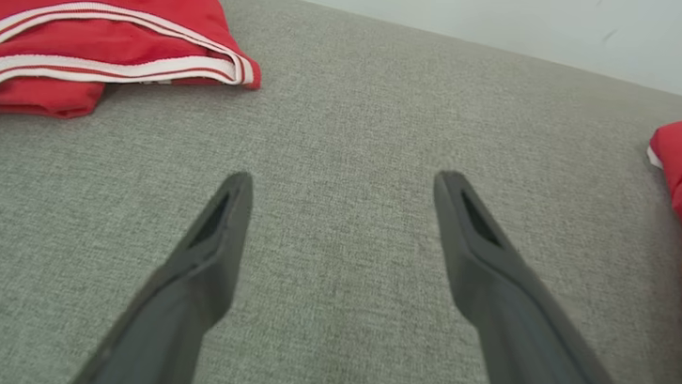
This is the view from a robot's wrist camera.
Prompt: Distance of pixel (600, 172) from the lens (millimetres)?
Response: approximately 267 millimetres

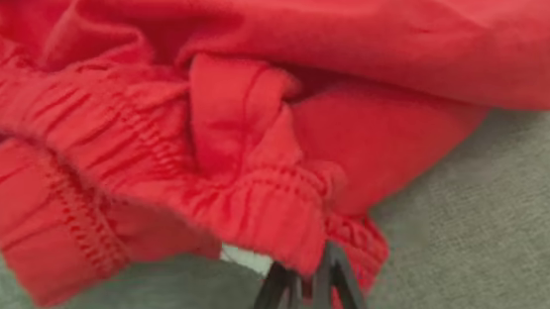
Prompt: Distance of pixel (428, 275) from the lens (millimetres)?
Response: approximately 140 millimetres

